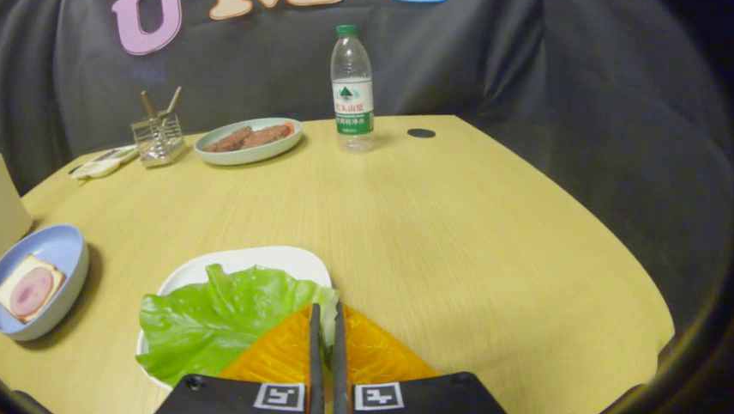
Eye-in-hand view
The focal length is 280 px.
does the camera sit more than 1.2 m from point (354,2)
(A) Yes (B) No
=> (B)
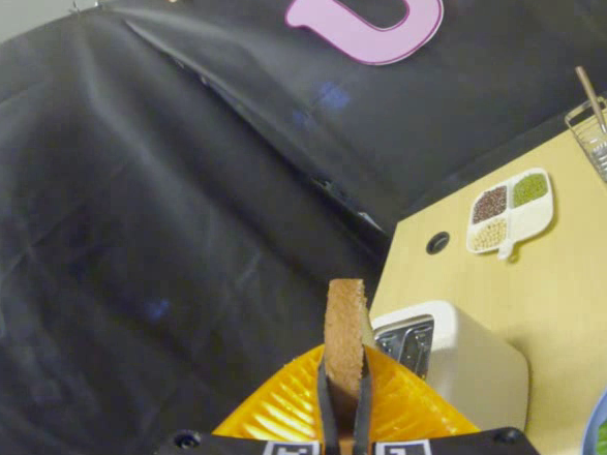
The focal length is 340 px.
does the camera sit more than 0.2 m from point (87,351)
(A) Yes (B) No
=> (A)
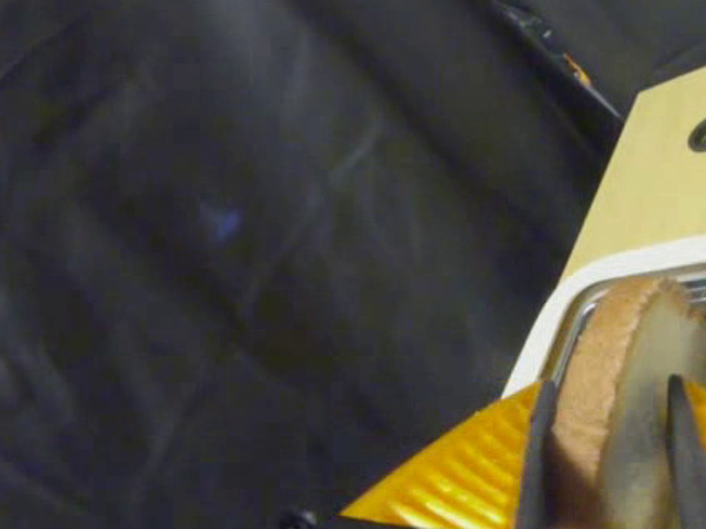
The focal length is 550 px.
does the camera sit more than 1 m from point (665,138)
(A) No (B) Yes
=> (A)
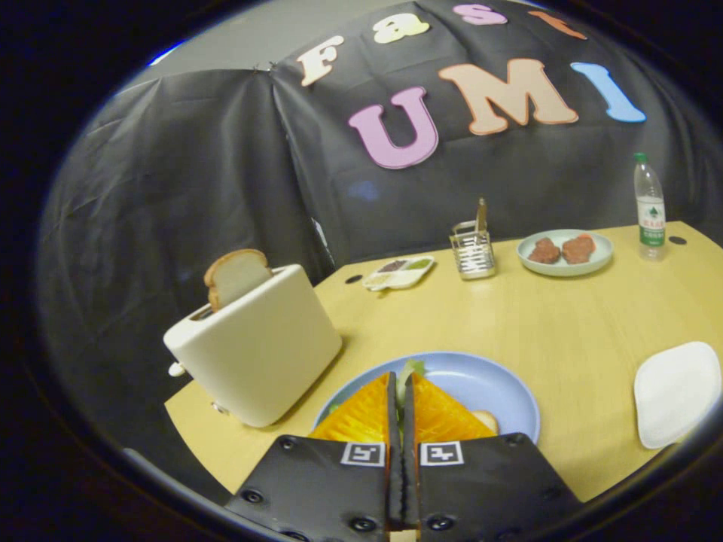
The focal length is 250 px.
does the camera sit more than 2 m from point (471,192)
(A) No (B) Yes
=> (A)
